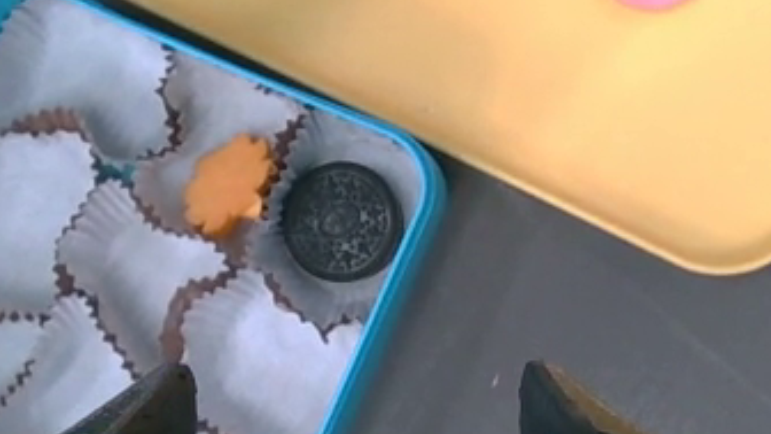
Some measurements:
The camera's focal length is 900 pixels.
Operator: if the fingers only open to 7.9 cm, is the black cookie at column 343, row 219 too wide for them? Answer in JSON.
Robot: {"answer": false}
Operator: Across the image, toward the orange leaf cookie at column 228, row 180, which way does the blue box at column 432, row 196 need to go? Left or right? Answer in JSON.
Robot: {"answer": "left"}
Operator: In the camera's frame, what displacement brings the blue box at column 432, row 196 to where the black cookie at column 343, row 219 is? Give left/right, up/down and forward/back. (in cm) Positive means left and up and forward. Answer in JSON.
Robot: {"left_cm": 3.2, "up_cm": -0.7, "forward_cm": 2.8}
